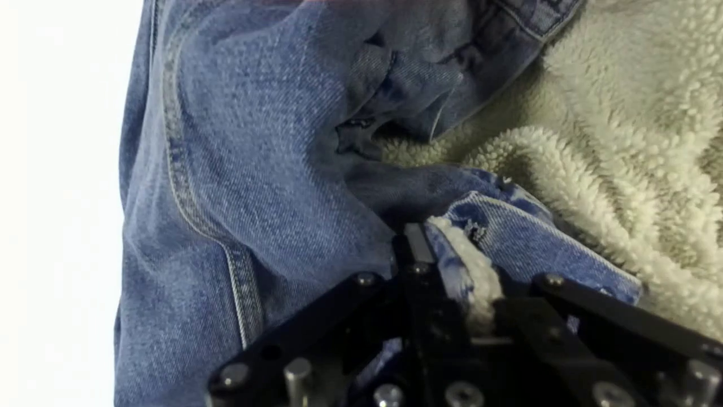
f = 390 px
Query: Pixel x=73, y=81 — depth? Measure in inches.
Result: 13.3 in
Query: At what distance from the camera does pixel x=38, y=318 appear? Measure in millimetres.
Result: 332 mm
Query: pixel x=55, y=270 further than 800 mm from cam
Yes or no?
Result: no
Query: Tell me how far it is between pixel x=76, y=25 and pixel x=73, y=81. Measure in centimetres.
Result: 5.0 cm
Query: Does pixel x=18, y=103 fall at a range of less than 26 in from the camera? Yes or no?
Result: yes
